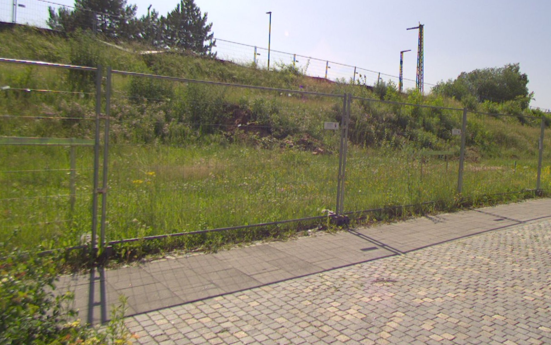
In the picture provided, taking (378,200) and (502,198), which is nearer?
(378,200)

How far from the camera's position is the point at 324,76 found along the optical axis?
3515 centimetres

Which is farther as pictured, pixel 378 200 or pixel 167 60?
pixel 167 60

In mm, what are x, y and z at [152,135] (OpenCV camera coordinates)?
(-3738, -1101, 14103)

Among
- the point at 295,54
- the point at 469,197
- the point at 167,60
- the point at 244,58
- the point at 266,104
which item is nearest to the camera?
the point at 469,197

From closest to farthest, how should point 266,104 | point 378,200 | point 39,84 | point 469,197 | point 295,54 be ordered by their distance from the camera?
point 378,200
point 469,197
point 39,84
point 266,104
point 295,54

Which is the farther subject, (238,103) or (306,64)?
(306,64)

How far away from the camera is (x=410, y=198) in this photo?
832 cm

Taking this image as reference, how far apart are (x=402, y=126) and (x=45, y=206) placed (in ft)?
70.6

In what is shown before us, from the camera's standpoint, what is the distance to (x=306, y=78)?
3185 cm

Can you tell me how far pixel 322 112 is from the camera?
71.9 feet

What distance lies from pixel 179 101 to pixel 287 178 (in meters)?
7.08

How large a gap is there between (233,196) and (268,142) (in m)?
9.90

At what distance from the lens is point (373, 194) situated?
7884mm

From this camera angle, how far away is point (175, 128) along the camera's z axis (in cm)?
1489

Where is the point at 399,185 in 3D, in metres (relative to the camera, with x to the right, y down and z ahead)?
(2.51, 0.26, 8.96)

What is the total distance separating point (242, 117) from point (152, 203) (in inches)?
506

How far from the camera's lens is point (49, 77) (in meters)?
15.1

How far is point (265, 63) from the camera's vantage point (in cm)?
3253

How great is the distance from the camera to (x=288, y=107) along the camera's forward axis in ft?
66.9

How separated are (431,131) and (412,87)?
18.7 metres

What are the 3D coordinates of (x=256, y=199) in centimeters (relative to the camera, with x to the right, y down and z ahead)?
(-28, 39, 710)

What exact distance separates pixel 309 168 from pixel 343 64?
26.6 meters
